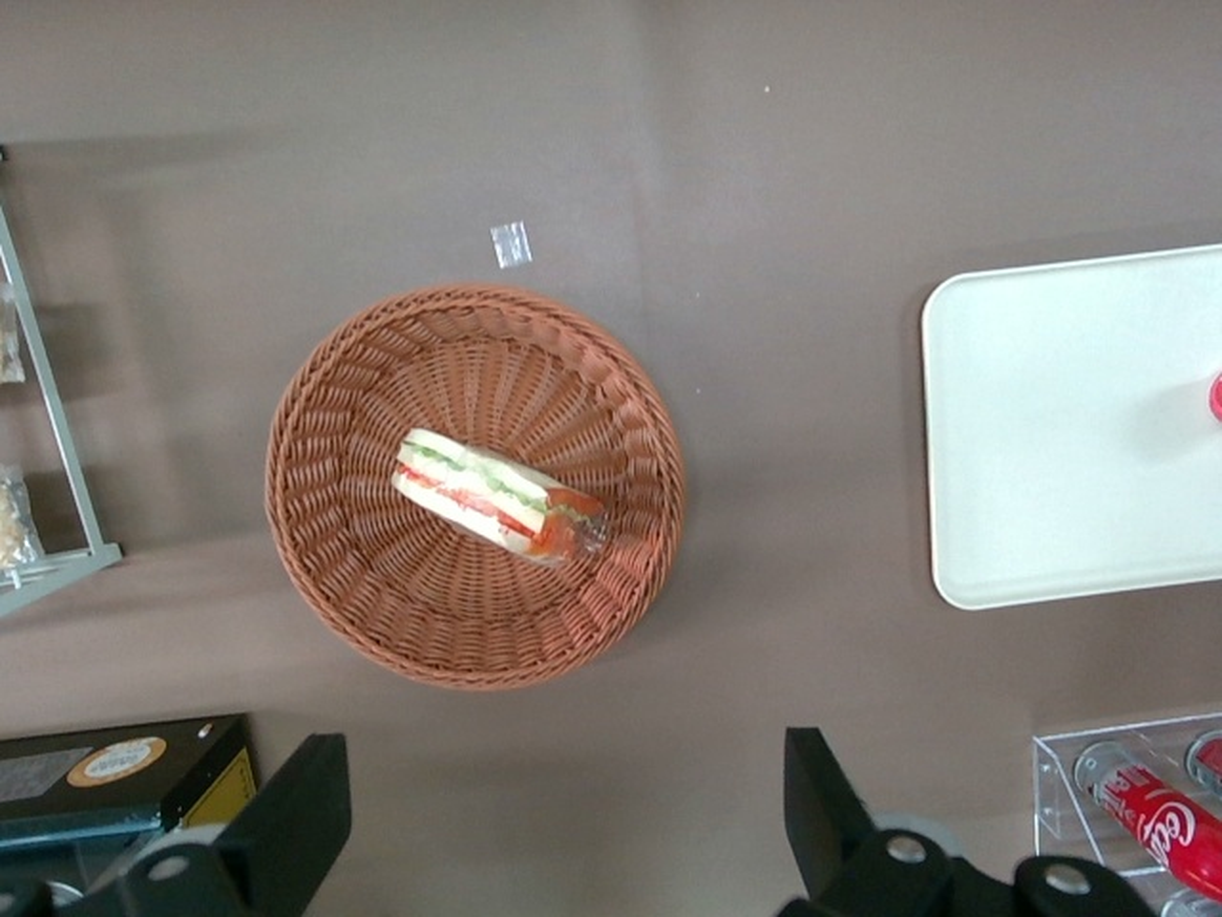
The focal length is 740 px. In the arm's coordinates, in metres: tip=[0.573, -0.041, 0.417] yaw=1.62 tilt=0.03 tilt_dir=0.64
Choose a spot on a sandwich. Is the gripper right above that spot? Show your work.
Sandwich: at (493, 499)
Spot straight below the gripper: (587, 436)
Gap right in the image ≈ -0.059 m
Gap up in the image ≈ -0.027 m
Image right, in the arm's axes = (cos(yaw), sin(yaw)) = (cos(1.62), sin(1.62)) = (-0.049, 0.999)
Image up, in the arm's axes = (-sin(yaw), cos(yaw)) = (-0.999, -0.049)
Move = gap right × image right + gap up × image up = -0.059 × (-0.049, 0.999) + (-0.027) × (-0.999, -0.049) = (0.030, -0.058) m
Target = tip + move = (0.573, -0.041) + (0.030, -0.058) = (0.603, -0.099) m
Distance to move = √(0.030² + (-0.058)²) = 0.065 m
Lined up (within 0.02 m)? 0.065 ≥ 0.02, so no
